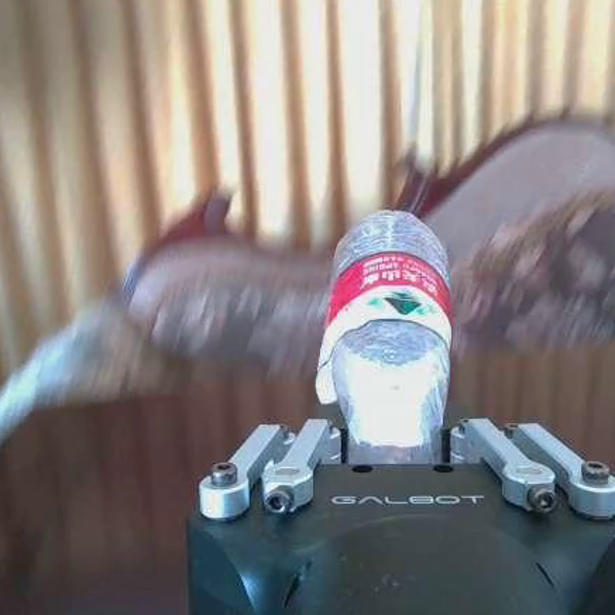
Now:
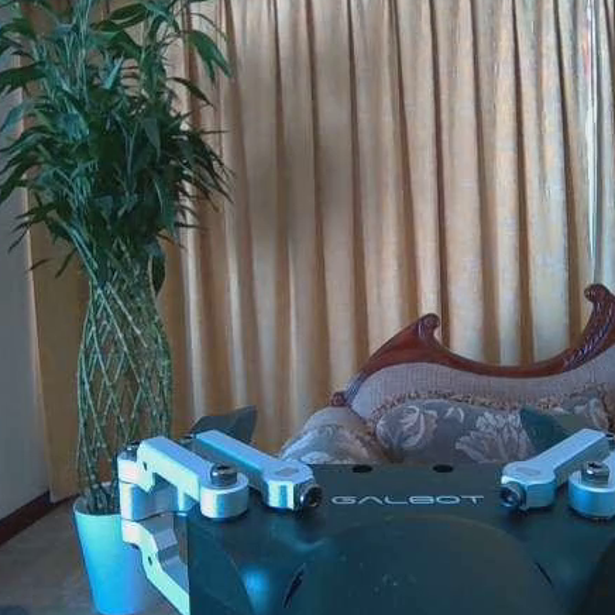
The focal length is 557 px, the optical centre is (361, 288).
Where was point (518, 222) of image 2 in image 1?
[329, 84]
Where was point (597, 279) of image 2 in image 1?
[411, 151]
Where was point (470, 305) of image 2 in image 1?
[277, 181]
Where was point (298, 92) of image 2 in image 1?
out of view
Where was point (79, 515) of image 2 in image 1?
out of view
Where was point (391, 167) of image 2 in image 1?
[175, 6]
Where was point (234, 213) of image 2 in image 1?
out of view
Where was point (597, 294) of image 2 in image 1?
[408, 165]
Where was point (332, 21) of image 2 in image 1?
out of view
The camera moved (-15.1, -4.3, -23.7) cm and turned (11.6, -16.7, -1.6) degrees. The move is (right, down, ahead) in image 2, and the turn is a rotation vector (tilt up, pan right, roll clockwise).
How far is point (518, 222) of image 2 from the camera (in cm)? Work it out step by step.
In image 1: (329, 84)
Lens distortion: small
Corrected for the turn = (329, 84) rotated by (-11.6, 16.7, 1.6) degrees = (496, 203)
Shift in x = 496 - 518 = -22 px
Pixels from centre = 496 - 361 = 135 px
Depth = (focal length * move right - pixels from centre * move ahead) / shift = (557 * (-15.1) - 135 * (-23.7)) / (-22) = (-8410.7 - (-3199.5)) / (-22) = -5211.2 / (-22) = 236.9 cm
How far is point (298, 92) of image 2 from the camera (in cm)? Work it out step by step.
In image 1: out of view, so can't triangulate
Depth by eye ~ 241.8 cm
